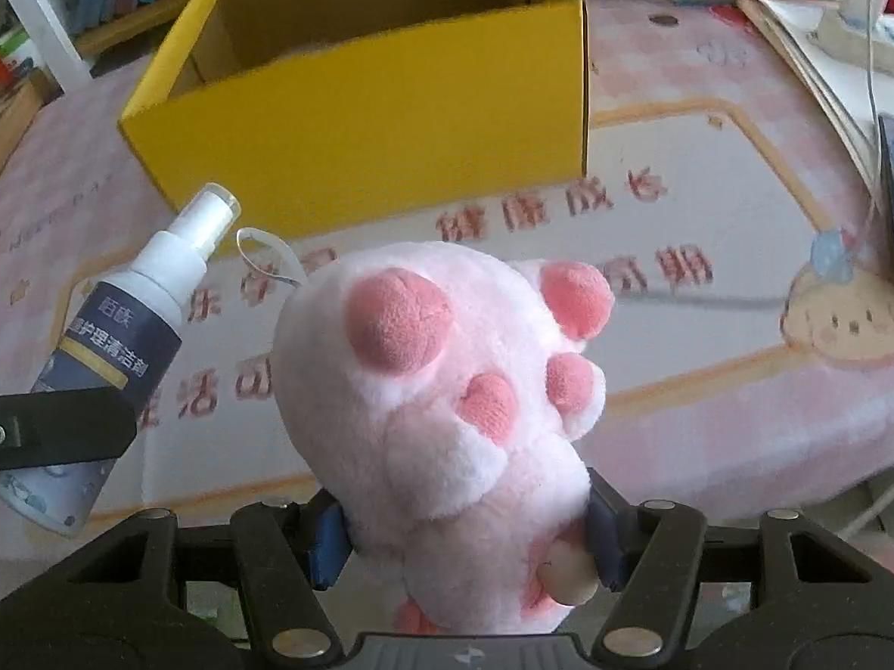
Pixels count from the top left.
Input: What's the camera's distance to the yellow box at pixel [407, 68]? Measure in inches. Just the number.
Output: 9.6
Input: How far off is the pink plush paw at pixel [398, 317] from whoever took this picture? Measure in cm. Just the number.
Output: 9.2
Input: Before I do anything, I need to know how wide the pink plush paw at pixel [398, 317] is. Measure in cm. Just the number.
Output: 1.8
